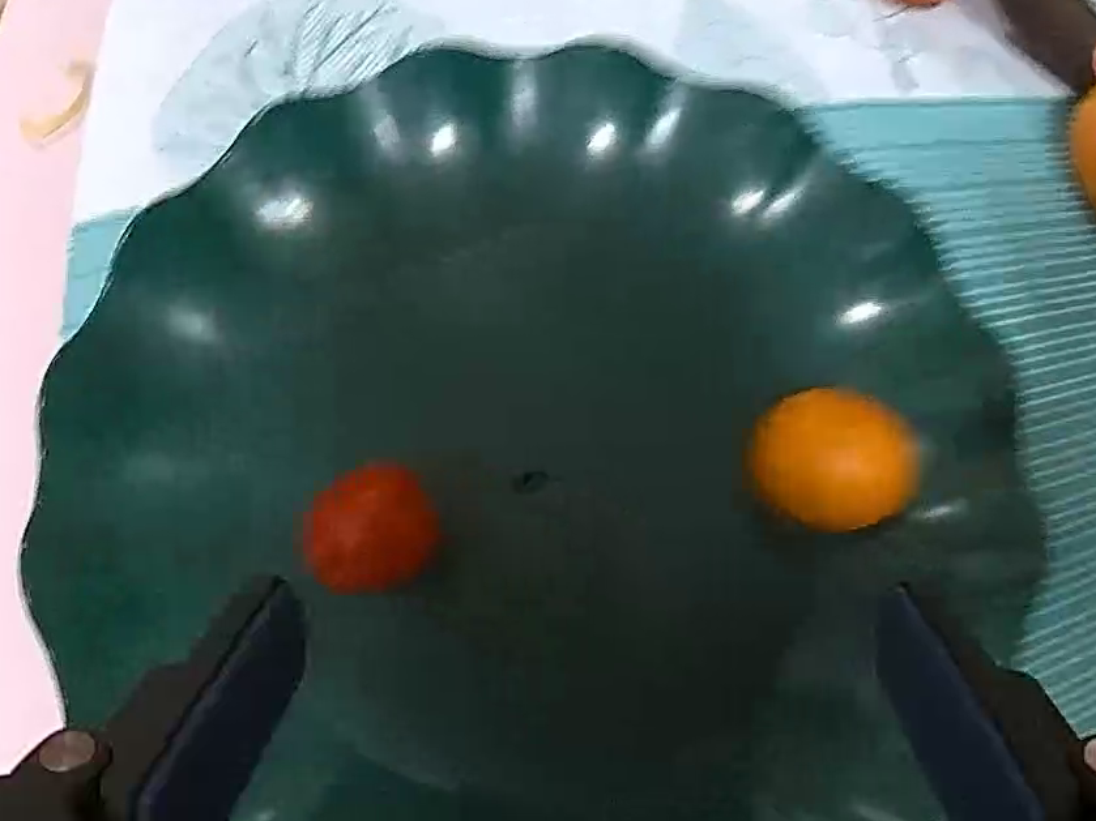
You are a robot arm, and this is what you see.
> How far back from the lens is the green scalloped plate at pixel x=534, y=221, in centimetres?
20.8
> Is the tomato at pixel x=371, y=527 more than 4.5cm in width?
No.
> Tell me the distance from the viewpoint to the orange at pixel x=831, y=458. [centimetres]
16.7
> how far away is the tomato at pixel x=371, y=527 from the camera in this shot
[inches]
6.1
